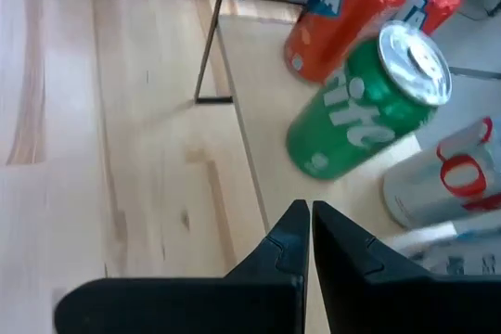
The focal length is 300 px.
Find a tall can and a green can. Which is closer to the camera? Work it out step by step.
Tall can: at (498, 165), depth ≈ 18.7 cm
Green can: at (383, 93), depth ≈ 16.4 cm
Compare the depths: 16.4 < 18.7
Answer: green can
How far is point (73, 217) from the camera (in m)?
0.303
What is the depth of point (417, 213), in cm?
25.1
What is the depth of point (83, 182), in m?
0.319
